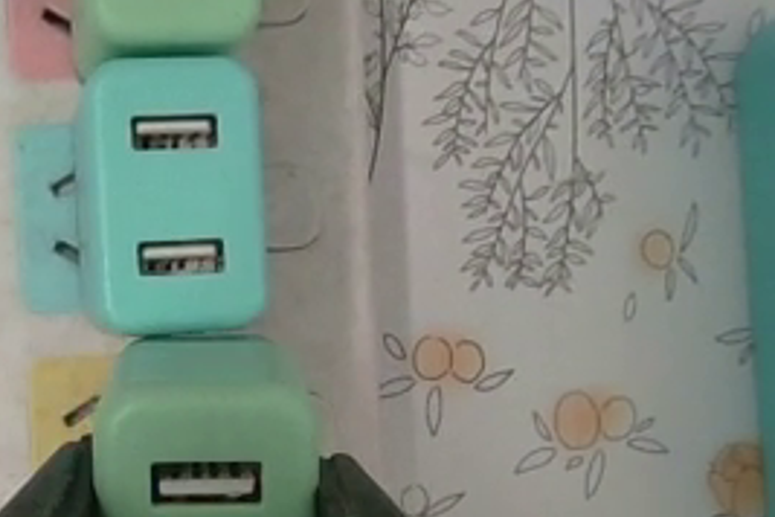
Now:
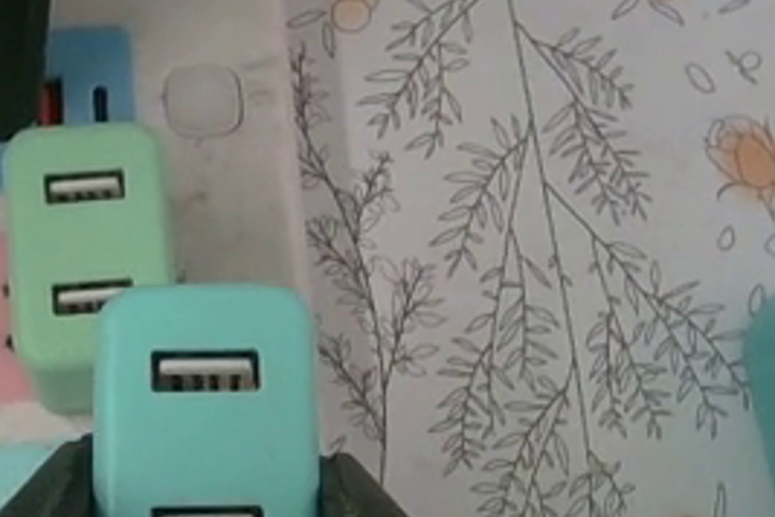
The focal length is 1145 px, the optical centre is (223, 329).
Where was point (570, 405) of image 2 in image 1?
[563, 110]
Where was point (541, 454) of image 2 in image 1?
[529, 157]
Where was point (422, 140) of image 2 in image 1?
out of view
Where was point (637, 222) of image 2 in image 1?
out of view
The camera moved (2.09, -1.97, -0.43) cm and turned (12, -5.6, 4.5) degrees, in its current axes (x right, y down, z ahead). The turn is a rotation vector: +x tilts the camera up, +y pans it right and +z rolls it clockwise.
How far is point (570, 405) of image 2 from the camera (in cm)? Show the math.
In image 1: (563, 110)
Lens distortion: small
Corrected for the turn = (563, 110) rotated by (-12, 5.6, -4.5) degrees = (671, 318)
Shift in x = 671 - 570 = 101 px
Pixels from centre = 671 - 223 = 448 px
Depth = (focal length * move right - pixels from centre * move ahead) / shift = (1145 * 2.09 - 448 * (-0.43)) / 101 = (2393.05 - (-192.64)) / 101 = 2585.69 / 101 = 25.6 cm
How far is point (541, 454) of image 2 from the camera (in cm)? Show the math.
In image 1: (529, 157)
Lens distortion: small
Corrected for the turn = (529, 157) rotated by (-12, 5.6, -4.5) degrees = (643, 368)
Shift in x = 643 - 541 = 102 px
Pixels from centre = 643 - 223 = 420 px
Depth = (focal length * move right - pixels from centre * move ahead) / shift = (1145 * 2.09 - 420 * (-0.43)) / 102 = (2393.05 - (-180.6)) / 102 = 2573.65 / 102 = 25.2 cm
